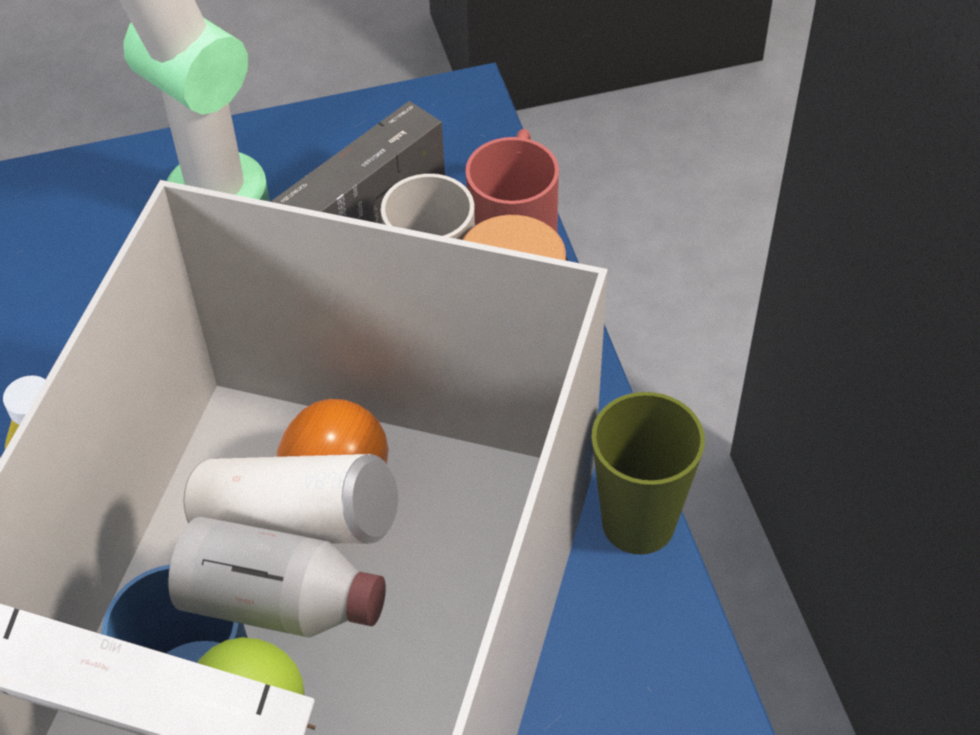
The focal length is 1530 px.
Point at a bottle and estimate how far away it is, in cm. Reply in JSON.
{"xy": [269, 579], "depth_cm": 88.2}
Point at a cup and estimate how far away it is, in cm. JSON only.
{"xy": [644, 453], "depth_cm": 107.0}
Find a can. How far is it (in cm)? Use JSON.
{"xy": [298, 495], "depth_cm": 90.6}
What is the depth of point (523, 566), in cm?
85.6
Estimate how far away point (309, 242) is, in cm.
100.1
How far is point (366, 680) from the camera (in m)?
1.017
